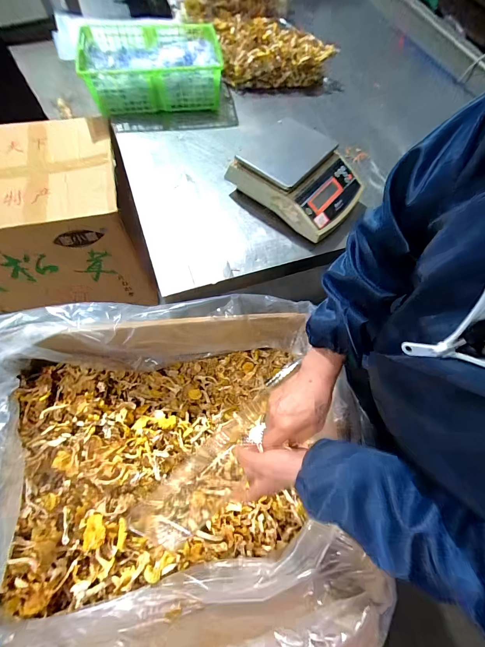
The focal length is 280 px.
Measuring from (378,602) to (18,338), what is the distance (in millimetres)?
666

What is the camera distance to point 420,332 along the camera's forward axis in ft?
0.804

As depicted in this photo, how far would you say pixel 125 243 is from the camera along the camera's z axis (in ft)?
3.030

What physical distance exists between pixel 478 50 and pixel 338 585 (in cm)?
225.3

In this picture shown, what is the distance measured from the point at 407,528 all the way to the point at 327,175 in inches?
23.08

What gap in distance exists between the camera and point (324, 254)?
0.590m

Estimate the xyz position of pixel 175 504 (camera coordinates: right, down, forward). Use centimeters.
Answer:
(-12.3, 33.3, 52.0)

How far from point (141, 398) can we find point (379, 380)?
0.488 meters

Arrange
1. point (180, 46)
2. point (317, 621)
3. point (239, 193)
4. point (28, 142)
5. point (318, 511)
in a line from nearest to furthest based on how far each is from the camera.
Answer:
point (318, 511) < point (317, 621) < point (239, 193) < point (180, 46) < point (28, 142)

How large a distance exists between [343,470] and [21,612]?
51.2 cm

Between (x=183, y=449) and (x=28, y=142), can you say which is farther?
(x=28, y=142)

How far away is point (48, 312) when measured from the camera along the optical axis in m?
0.500

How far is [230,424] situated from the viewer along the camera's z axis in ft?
2.075

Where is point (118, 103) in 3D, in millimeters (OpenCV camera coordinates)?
(-302, -537, 690)

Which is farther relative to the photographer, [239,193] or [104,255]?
[104,255]

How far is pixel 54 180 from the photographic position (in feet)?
2.755

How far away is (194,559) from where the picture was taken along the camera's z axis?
1.588ft

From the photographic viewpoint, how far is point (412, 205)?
28.8 cm

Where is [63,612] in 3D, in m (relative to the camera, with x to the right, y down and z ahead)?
(-0.271, 0.438, 0.428)

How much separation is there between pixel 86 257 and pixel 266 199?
66.4cm

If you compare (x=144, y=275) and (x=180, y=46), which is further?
(x=144, y=275)

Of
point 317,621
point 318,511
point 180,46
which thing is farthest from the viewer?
point 180,46

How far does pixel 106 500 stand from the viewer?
50.2 cm
